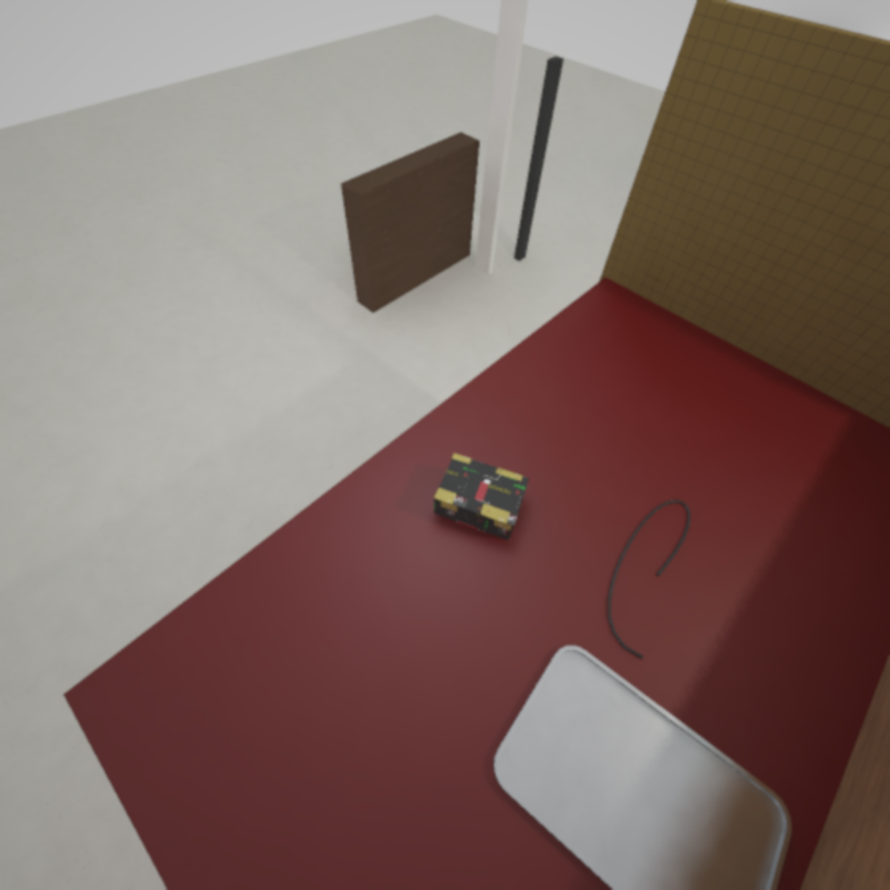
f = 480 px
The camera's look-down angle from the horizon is 55 deg.
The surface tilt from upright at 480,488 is 90 deg.
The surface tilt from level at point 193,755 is 0 deg.
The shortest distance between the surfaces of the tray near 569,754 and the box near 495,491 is 0.162 m.
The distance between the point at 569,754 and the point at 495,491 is 0.333 m.
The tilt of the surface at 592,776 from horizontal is 0 deg.
